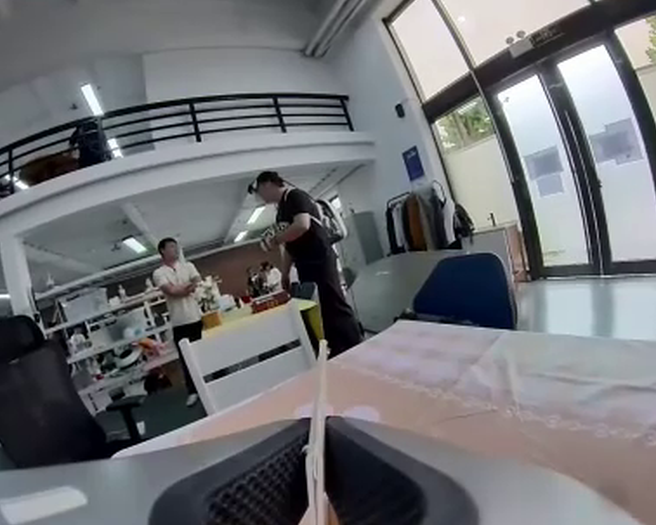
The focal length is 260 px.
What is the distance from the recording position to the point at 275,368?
74.5 cm

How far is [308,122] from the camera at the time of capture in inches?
162.36

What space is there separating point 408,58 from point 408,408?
487.8 centimetres

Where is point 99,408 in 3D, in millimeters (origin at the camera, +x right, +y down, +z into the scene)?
(-3007, 1828, 2446)

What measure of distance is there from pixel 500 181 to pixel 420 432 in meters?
3.694

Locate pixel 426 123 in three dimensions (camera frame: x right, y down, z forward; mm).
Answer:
(1432, -2069, 3568)

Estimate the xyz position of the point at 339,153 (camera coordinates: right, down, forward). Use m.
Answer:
(0.177, -1.726, 4.023)

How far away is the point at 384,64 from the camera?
3.594 meters

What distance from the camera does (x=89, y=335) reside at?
2501 mm

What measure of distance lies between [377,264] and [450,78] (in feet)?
9.417

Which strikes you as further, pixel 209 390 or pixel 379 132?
pixel 379 132

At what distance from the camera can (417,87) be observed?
11.788 feet

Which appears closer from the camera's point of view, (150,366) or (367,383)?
(367,383)

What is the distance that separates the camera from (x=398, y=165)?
3.978 m

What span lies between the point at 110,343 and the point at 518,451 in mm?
3798

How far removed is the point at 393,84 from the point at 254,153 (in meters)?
2.335

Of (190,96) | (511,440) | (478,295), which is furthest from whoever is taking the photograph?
(190,96)

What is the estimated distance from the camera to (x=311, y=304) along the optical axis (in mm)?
1476

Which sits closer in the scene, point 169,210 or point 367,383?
point 367,383

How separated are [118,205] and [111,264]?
347.0 centimetres

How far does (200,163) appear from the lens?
120.99 inches

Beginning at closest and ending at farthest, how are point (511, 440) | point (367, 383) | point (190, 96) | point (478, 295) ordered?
point (511, 440), point (367, 383), point (478, 295), point (190, 96)

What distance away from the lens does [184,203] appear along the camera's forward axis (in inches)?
165.23
